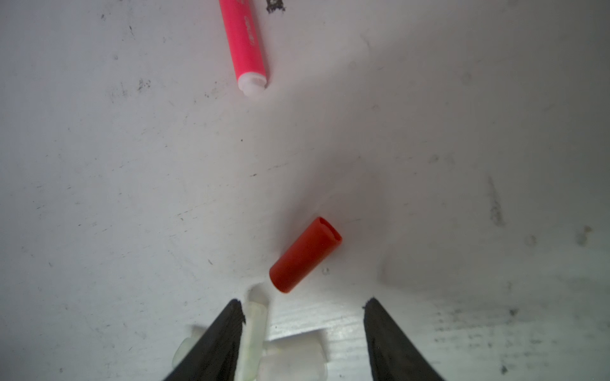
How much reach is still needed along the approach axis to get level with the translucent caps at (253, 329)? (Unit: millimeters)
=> 15 millimetres.
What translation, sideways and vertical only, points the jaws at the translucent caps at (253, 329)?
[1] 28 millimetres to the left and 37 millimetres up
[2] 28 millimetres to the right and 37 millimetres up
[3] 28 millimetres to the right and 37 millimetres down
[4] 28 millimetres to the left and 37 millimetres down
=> [4] 28 millimetres to the left and 37 millimetres down
